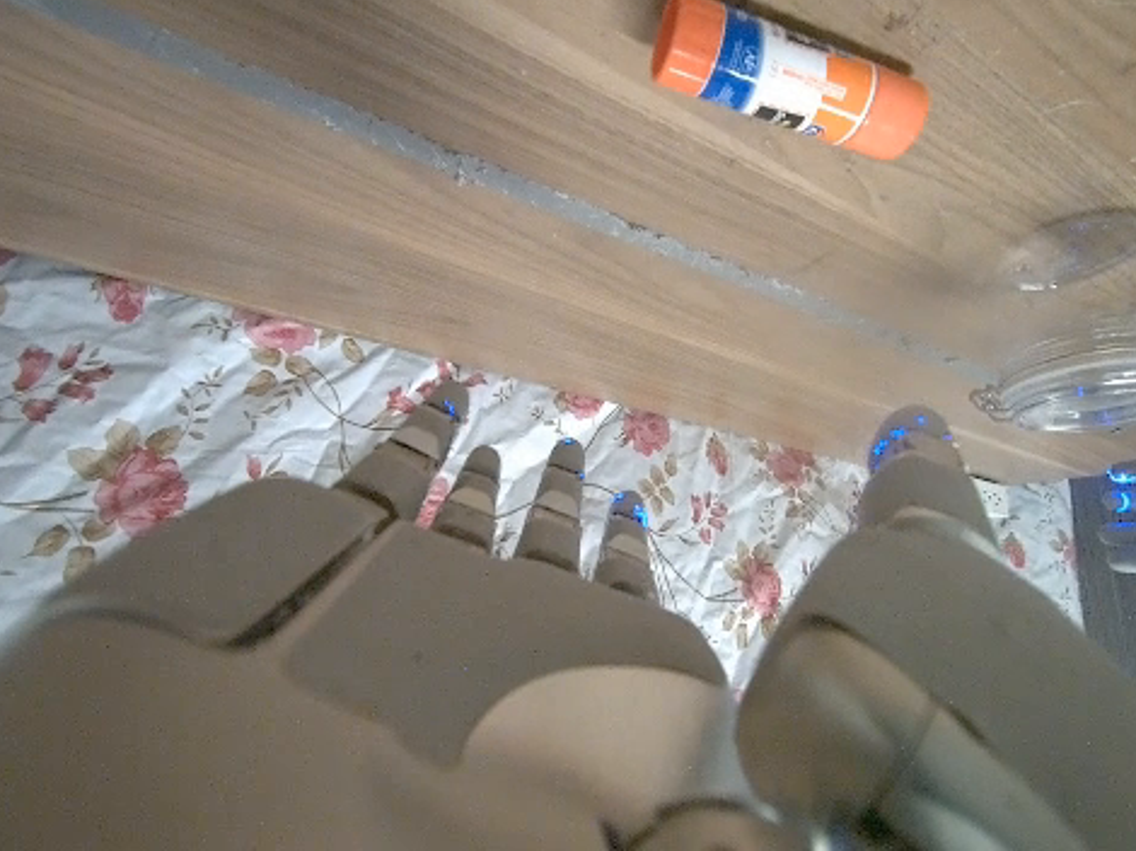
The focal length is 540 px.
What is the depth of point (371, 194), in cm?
29.7
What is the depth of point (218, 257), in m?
0.367
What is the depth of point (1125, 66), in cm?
20.3
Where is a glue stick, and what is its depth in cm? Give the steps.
Position in the image: (793, 71)
Edge pixels: (660, 32), (925, 125)
Apparent span = √((925 − 660)² + (125 − 32)²) = 281 px
Real span ≈ 10.7 cm
Distance from the camera = focal length × real span / apparent span = 540 × 10.7 / 281 = 20.6 cm
